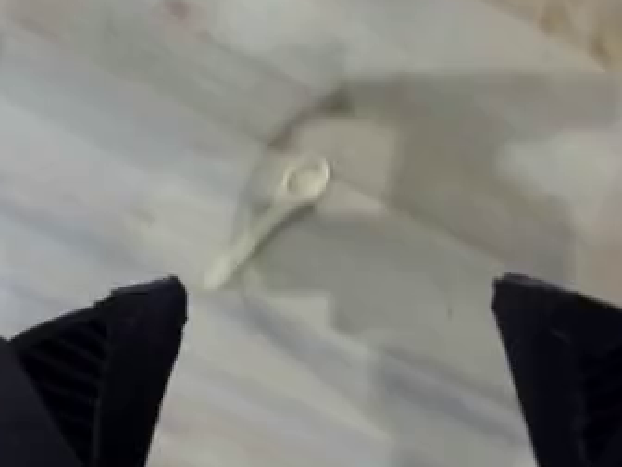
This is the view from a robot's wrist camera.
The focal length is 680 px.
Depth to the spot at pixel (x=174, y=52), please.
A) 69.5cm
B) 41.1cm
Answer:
B
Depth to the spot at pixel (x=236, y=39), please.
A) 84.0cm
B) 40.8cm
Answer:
B
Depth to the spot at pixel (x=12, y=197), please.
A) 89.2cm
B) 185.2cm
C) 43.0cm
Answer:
C
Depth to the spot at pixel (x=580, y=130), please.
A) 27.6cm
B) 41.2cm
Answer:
B
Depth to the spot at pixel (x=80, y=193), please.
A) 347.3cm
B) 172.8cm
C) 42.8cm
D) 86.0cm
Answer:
C
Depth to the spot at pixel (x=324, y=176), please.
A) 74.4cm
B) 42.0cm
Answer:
B
